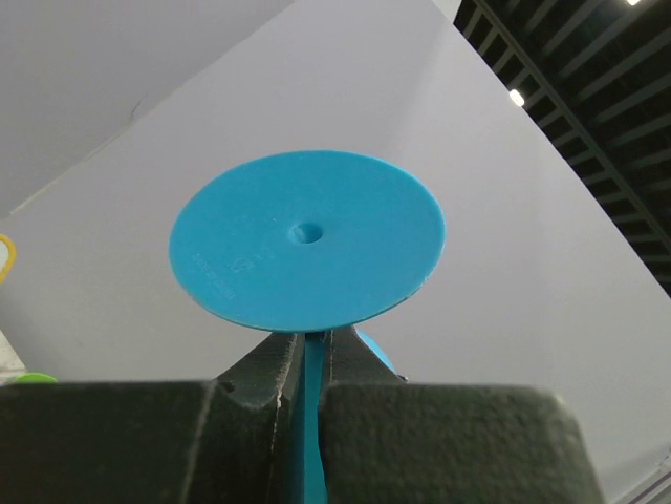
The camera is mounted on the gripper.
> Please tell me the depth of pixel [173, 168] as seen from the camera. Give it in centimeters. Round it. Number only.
73
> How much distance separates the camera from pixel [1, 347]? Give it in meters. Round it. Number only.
0.67
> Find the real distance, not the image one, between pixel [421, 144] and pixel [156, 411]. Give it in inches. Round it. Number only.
28
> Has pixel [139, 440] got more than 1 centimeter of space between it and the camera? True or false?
true
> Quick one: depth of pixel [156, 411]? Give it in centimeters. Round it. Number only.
3
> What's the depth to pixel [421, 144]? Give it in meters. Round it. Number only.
0.70
